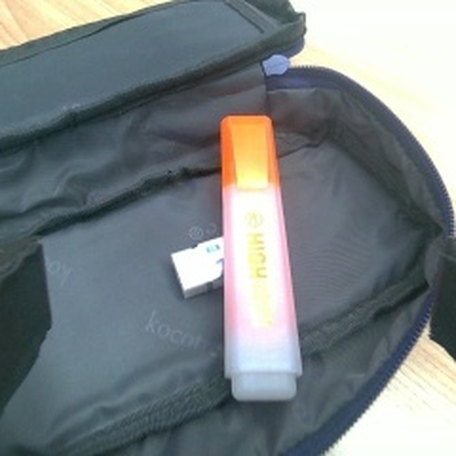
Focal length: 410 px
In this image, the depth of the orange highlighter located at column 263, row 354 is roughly 13.3 centimetres.
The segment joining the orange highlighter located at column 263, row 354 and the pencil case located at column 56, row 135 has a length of 12.8 centimetres.
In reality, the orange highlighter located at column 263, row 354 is 2.3 centimetres wide.
